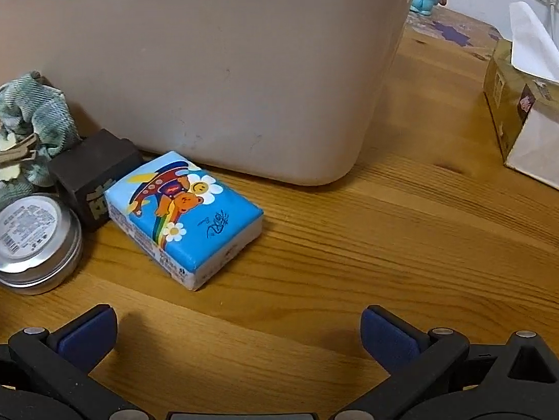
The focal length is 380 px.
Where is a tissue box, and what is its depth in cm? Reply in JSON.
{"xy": [550, 125], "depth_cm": 20.2}
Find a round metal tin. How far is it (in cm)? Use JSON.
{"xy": [33, 242], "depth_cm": 16.1}
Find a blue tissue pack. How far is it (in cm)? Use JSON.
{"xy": [186, 212], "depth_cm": 17.4}
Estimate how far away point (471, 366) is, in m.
0.078
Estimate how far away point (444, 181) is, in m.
0.227
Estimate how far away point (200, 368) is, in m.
0.149
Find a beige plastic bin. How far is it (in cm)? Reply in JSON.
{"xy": [197, 64], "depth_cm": 15.7}
